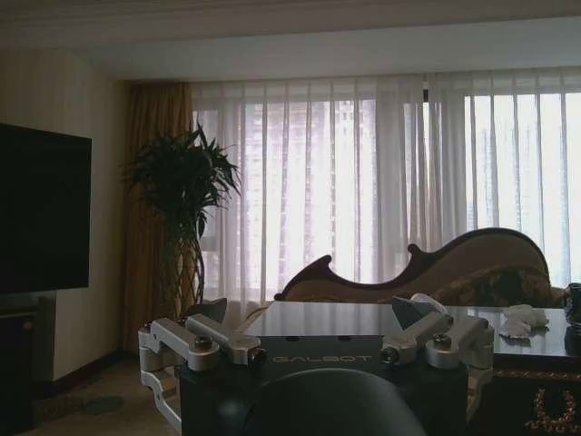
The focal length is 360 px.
Prompt: Would you say the point at (293, 230) or the point at (342, 291) is farther from the camera?
Options: the point at (293, 230) | the point at (342, 291)
Response: the point at (293, 230)

Prompt: How far off is the point at (327, 211) from whoever took this picture?
Options: 290 centimetres | 620 centimetres | 136 centimetres | 64 centimetres
Response: 290 centimetres

Prompt: By what amount is the point at (75, 371) deeper than the point at (41, 189)?
Options: 23 centimetres | 39 centimetres
Response: 39 centimetres

